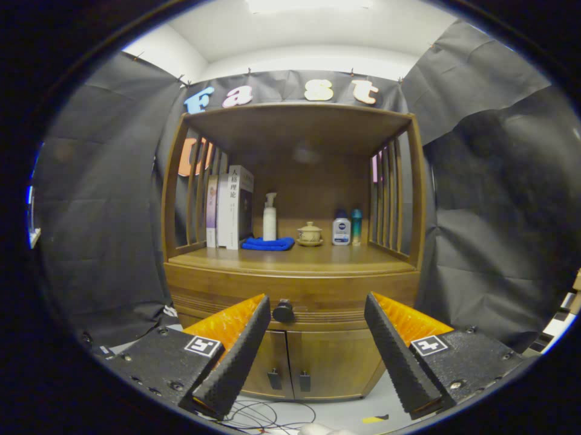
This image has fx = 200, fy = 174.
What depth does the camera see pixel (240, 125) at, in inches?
roughly 18in

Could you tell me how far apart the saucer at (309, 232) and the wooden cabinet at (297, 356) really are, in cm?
roughly 42cm

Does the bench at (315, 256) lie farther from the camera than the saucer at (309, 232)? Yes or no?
no

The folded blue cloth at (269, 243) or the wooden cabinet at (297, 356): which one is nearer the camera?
the wooden cabinet

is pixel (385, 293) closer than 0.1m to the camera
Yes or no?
no

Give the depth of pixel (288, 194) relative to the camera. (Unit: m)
roughly 0.70m

